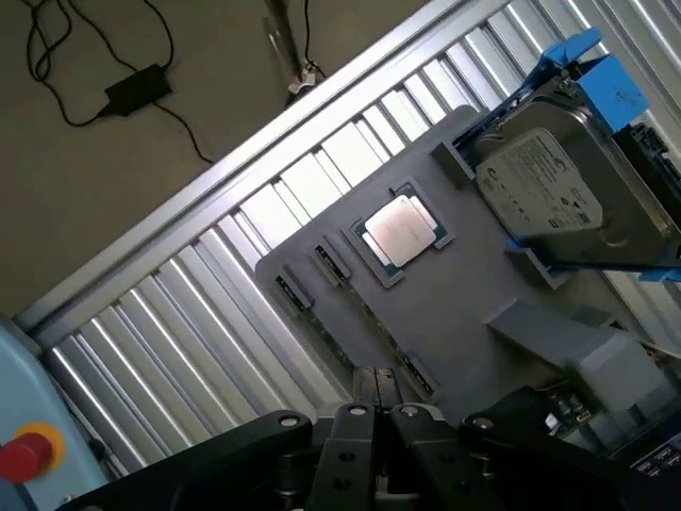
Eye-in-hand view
[request] Report the depth value at the surface at <313, 126>. Answer in a sentence.
[reply] That's 32.4 centimetres.
[request] Report the depth value at the surface at <125, 252>. Answer in a sentence.
[reply] That's 32.7 centimetres.
[request] Report the depth value at the surface at <195, 185>. Answer in a sentence.
[reply] That's 32.5 centimetres.
[request] Report the depth value at the surface at <487, 355>. Answer in a sentence.
[reply] That's 31.9 centimetres.
[request] Report the depth value at the surface at <60, 342>. Answer in a sentence.
[reply] That's 33.2 centimetres.
[request] Report the depth value at the surface at <166, 36>. Answer in a sentence.
[reply] That's 115.8 centimetres.
[request] What's the length of the vector from the surface at <166, 36> to the surface at <195, 185>? Tell me briefly.
[reply] About 107.4 centimetres, straight-line.
